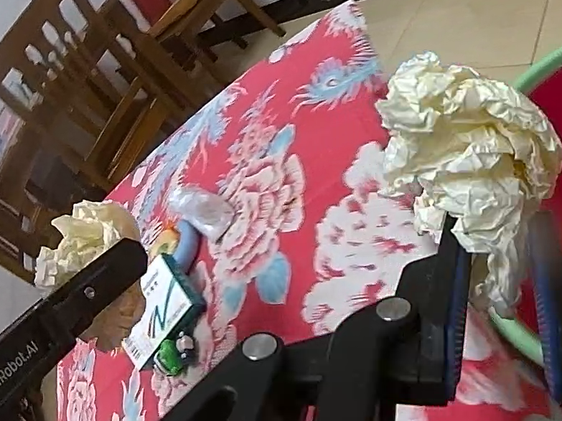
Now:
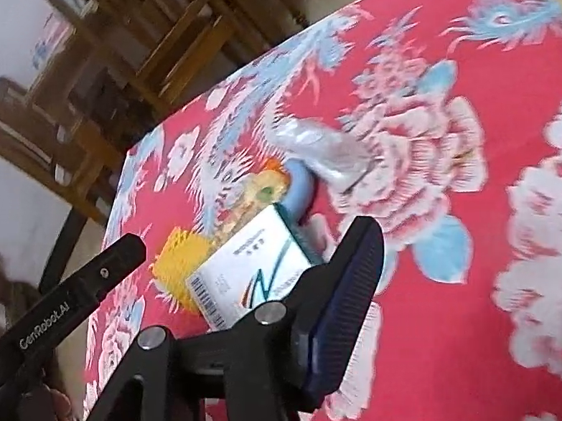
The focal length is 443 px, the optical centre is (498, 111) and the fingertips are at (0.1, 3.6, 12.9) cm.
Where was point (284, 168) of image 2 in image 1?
[177, 227]
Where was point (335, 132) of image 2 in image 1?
[207, 194]
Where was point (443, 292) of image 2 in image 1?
[272, 312]
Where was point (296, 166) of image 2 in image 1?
[184, 224]
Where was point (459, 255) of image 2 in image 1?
[282, 282]
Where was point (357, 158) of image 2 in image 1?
[223, 213]
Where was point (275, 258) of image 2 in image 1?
[165, 296]
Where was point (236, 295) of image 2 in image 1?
[142, 328]
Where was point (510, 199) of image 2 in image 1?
[317, 233]
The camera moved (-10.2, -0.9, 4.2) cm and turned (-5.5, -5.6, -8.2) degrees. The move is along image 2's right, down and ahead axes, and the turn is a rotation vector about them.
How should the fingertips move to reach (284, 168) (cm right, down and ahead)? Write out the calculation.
Match in image 1: (177, 227)
Lens distortion: too large to triangulate
Estimated depth ~ 27.9 cm
Right of the camera ~ -14.8 cm
Down from the camera ~ 3.9 cm
Offset = (right, down, depth) - fingertips = (-14.8, 3.9, 27.9) - (0.1, 3.6, 12.9) = (-14.9, 0.3, 15.0) cm
Would the fingertips close on that exact spot? no
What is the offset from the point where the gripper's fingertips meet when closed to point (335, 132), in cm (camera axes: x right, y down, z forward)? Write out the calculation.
Match in image 1: (207, 194)
Lens distortion: too large to triangulate
Estimated depth ~ 26.4 cm
Right of the camera ~ -10.3 cm
Down from the camera ~ 1.3 cm
Offset = (right, down, depth) - fingertips = (-10.3, 1.3, 26.4) - (0.1, 3.6, 12.9) = (-10.4, -2.3, 13.5) cm
Would the fingertips close on that exact spot? no
